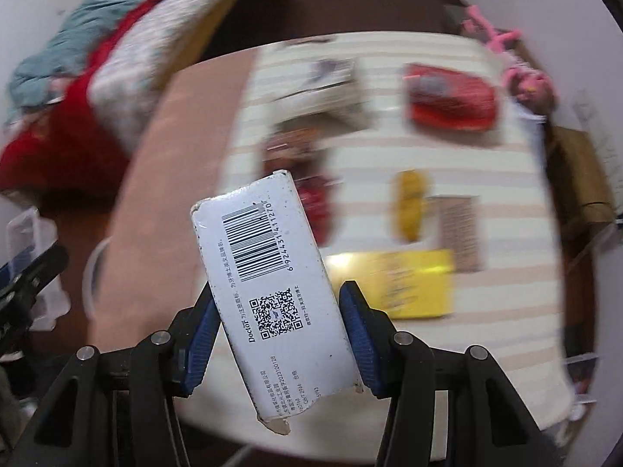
> If the arm reached for the image centre instead of the yellow box seen at (413, 282), which way would it need to shift to reach the yellow box seen at (413, 282), left or right?
A) right
B) left
A
> Moving sideways at a steady speed, the yellow box seen at (413, 282) would exit the picture slowest by heading which way, right or left?
A) left
B) right
A
